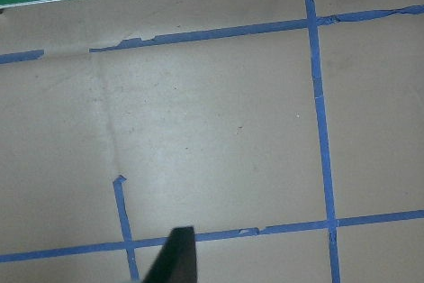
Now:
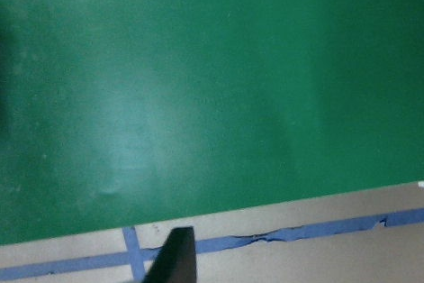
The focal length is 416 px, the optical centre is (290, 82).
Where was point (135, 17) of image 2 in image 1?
out of view
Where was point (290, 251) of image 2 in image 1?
[415, 21]
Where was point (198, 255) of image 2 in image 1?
[354, 22]
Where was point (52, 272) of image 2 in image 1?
[251, 32]
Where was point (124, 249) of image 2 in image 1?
[304, 16]
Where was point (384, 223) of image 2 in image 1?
out of view
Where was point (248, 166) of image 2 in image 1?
out of view
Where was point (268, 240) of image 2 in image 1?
[402, 12]
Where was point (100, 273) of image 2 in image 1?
[285, 33]
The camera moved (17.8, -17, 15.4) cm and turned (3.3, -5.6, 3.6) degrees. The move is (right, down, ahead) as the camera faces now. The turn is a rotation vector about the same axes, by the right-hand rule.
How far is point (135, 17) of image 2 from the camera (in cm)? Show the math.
Match in image 1: out of view, so can't triangulate
Estimated depth ≈ 21.3 cm
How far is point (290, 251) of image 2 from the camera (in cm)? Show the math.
Match in image 1: (415, 21)
Lens distortion: small
With the camera's turn undone = (415, 21) rotated by (-3.3, 5.6, -3.6) degrees = (456, 34)
Disparity in y = 34 - 251 = -217 px
Pixels from centre = 34 - 82 = -48 px
Depth = (focal length * move down - pixels from centre * move ahead) / disparity = (416 * (-17) - (-48) * 15.4) / (-217) = (-7072 - (-739.2)) / (-217) = -6332.8 / (-217) = 29.2 cm
